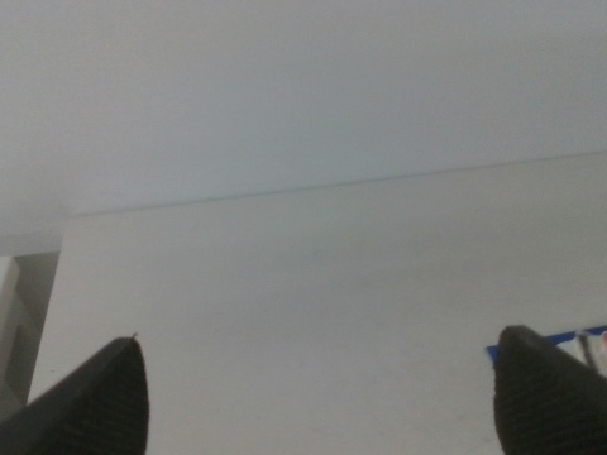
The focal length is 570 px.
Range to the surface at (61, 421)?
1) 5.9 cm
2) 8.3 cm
2)
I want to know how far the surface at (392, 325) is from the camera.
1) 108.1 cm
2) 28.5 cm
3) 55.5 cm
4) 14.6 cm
3)
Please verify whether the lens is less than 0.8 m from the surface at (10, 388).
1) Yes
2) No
1)
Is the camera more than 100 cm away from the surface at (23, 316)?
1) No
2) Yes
1)
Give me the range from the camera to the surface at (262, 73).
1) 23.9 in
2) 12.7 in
1)
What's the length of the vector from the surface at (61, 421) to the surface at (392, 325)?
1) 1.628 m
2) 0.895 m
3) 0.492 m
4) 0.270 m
3)
